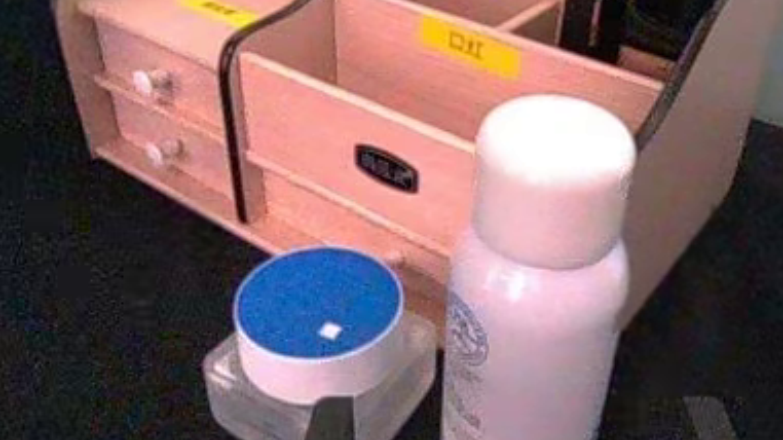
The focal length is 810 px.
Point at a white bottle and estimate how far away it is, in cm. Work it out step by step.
Location: (537, 280)
Opposite edges: (447, 327), (614, 351)
Size in pixels = sqrt((614 - 447)^2 + (351 - 327)^2) = 169 px
Actual size: about 4.1 cm
Distance from the camera = focal length * actual size / size in pixels = 810 * 4.1 / 169 = 19.7 cm
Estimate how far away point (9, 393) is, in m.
0.290
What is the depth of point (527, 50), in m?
0.313
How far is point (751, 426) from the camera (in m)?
0.295
